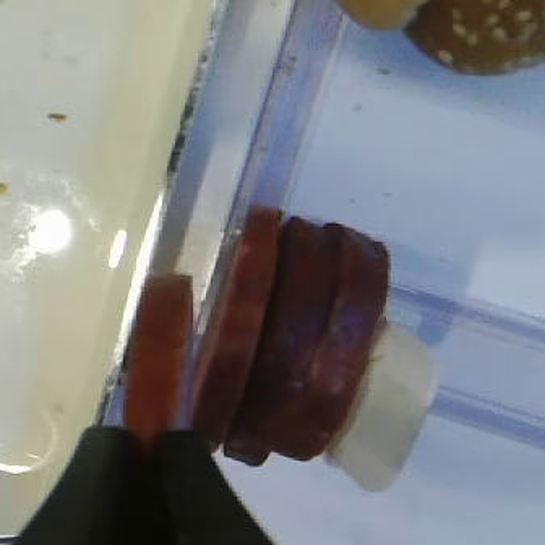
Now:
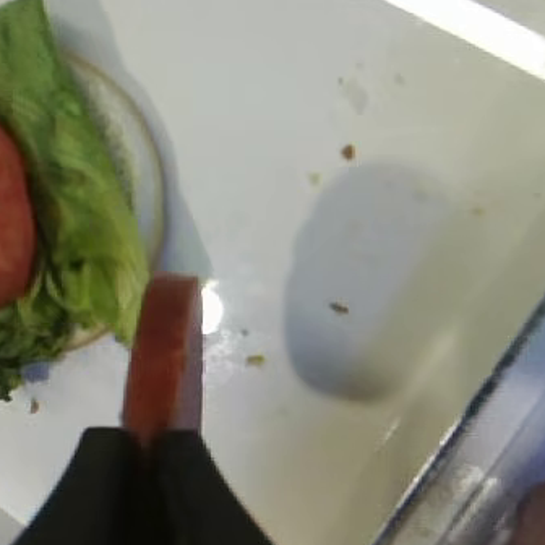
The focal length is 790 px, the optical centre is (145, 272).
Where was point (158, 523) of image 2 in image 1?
on the gripper
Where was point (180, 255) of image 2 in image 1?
out of view
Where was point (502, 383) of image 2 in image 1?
[210, 145]
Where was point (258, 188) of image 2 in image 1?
out of view
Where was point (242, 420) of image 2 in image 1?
[4, 249]
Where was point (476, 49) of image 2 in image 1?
out of view
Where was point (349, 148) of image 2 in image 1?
out of view
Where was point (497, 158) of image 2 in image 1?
out of view
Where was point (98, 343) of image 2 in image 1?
out of view
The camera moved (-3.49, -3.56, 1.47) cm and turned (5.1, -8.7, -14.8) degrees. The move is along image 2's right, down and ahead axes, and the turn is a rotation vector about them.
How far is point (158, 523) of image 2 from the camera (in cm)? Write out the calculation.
In image 1: it moves with the camera, so can't triangulate
Estimated depth: about 9.6 cm
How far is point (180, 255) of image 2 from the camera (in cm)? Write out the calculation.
In image 1: out of view, so can't triangulate
Estimated depth: about 23.4 cm
